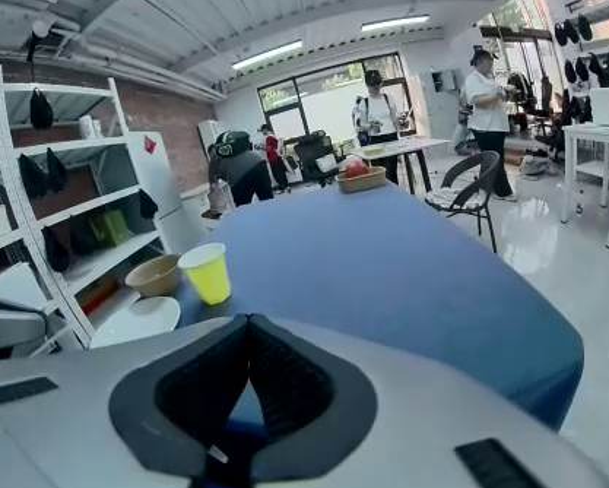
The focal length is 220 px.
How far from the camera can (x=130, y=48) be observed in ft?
5.133

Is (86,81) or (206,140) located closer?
(86,81)

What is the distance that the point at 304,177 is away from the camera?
3513 mm

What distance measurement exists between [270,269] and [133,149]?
5.966 feet

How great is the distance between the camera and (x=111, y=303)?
54.82 inches

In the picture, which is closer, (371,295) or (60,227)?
(371,295)

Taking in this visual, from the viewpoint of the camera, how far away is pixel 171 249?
6.031ft

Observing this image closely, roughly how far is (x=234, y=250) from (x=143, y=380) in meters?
0.473

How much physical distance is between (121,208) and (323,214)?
187.1cm

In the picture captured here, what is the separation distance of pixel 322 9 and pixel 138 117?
310.9 cm

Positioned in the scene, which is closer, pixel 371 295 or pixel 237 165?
pixel 371 295

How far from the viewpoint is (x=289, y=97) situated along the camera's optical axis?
14.168 ft

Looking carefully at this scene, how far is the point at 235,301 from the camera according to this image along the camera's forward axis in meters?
0.337

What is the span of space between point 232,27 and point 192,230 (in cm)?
295.5

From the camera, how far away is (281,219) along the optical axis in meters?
0.655

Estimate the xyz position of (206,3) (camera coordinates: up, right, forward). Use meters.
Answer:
(2.706, -0.944, 1.434)

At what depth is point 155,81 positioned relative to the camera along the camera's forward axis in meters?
2.100

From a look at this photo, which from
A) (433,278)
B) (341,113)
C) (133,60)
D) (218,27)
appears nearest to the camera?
(433,278)

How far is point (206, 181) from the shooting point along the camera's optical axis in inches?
145.34

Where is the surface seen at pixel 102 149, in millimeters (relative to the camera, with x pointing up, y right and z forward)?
(768, -1694, 1261)

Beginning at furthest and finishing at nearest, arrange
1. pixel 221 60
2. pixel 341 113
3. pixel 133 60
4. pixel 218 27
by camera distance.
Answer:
pixel 341 113 → pixel 221 60 → pixel 218 27 → pixel 133 60

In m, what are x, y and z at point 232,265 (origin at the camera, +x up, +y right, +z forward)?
(-0.048, -0.149, 0.451)

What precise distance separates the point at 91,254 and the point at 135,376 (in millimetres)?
1963
